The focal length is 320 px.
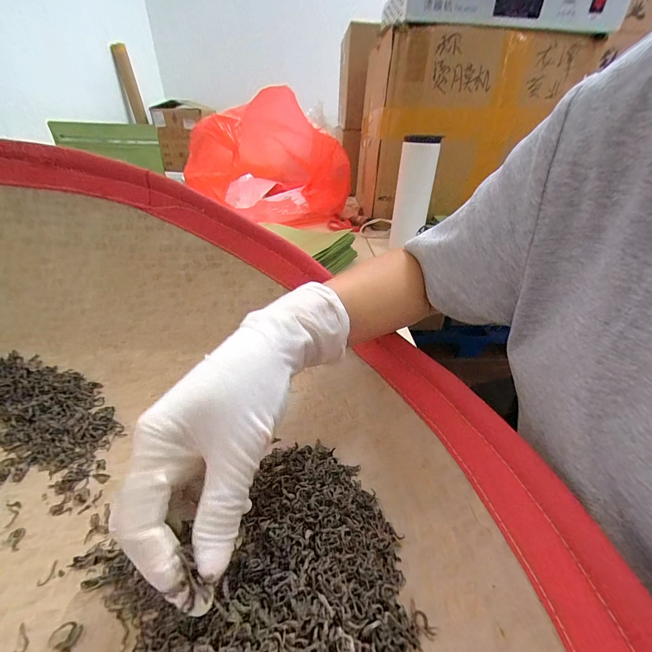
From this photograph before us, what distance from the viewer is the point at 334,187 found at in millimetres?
886

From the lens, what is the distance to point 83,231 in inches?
14.62

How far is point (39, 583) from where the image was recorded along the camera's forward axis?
0.188 m

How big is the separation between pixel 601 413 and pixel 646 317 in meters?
0.059

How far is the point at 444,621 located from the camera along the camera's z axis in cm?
18.3

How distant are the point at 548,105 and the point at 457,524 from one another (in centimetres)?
87.6

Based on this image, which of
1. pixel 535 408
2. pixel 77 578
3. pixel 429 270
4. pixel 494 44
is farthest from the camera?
pixel 494 44

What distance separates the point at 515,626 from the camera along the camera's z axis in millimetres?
172

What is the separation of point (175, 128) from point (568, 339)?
2.464 meters

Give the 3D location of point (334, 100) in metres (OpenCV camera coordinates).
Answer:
(0.040, -0.996, 1.426)

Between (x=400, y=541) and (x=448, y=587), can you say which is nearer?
(x=448, y=587)

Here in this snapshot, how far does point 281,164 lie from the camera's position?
1.005 metres

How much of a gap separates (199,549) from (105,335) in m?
0.307

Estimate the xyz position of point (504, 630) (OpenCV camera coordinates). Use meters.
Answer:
(0.095, 0.163, 0.173)

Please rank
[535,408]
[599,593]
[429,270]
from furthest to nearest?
[429,270] → [535,408] → [599,593]

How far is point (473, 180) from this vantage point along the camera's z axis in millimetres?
774

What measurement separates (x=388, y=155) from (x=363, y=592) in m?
0.795

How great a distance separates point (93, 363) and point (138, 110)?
231.1 cm

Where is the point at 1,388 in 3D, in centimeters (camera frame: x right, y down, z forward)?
(-31.4, 6.0, 31.3)

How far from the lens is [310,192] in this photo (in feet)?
3.040

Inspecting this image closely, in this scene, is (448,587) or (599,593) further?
(448,587)

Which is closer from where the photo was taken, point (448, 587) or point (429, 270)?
point (448, 587)

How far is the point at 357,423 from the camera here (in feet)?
0.981
